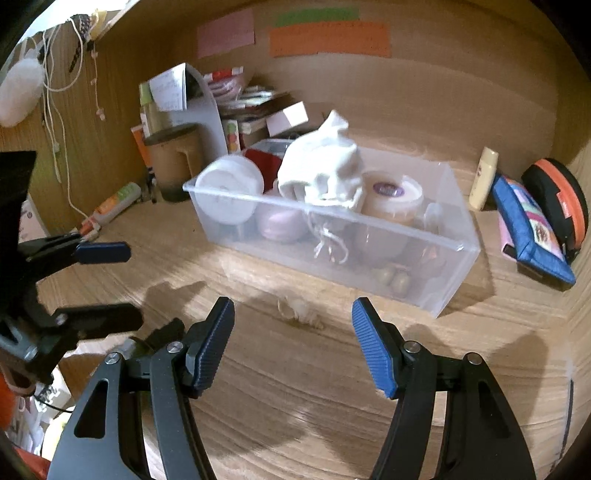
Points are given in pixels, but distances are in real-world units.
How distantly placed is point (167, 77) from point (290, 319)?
1.198 feet

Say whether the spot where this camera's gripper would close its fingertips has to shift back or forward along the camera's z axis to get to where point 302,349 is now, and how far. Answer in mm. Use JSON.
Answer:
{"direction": "forward", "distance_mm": 24}

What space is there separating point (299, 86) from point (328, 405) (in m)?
0.433

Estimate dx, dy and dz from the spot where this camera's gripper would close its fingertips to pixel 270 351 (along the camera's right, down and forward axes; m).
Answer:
(-0.017, 0.040, 0.024)

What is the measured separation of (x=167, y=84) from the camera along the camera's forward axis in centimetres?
24.1

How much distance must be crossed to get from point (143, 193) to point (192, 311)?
0.309m

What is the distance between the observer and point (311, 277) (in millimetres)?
206

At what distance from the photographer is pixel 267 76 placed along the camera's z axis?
0.334 m

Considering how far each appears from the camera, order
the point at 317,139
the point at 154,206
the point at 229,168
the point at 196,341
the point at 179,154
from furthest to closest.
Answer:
the point at 154,206 > the point at 179,154 > the point at 229,168 > the point at 317,139 > the point at 196,341

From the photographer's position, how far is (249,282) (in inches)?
8.09

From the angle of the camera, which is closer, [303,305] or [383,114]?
[303,305]

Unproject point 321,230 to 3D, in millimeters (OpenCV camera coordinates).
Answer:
(21, -11, 164)

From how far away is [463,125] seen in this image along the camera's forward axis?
24.4 centimetres

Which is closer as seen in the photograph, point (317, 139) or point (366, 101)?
point (317, 139)

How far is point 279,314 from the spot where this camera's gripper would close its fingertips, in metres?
0.053

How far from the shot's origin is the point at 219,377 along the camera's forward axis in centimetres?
13.7

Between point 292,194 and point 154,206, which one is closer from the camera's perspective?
point 292,194

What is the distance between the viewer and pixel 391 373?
0.063 m

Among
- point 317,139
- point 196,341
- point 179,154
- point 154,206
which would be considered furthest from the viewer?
point 154,206

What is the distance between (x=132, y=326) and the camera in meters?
0.098

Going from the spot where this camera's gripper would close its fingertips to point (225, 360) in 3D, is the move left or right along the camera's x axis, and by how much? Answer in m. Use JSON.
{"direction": "left", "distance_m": 0.050}

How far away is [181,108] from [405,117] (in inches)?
13.07

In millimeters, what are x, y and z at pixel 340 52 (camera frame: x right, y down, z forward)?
(77, -307, 261)

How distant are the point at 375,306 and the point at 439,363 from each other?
11.2cm

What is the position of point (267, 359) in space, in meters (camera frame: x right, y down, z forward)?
(-0.018, 0.081, 0.149)

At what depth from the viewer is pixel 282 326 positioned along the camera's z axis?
0.555 ft

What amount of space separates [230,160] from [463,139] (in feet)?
1.139
